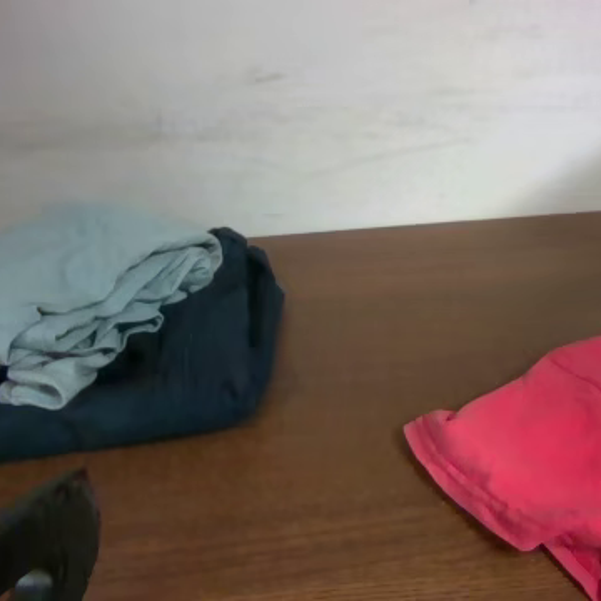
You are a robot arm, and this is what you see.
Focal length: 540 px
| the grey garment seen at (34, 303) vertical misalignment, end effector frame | down: 7.1 centimeters |
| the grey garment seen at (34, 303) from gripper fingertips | 30.3 centimeters |
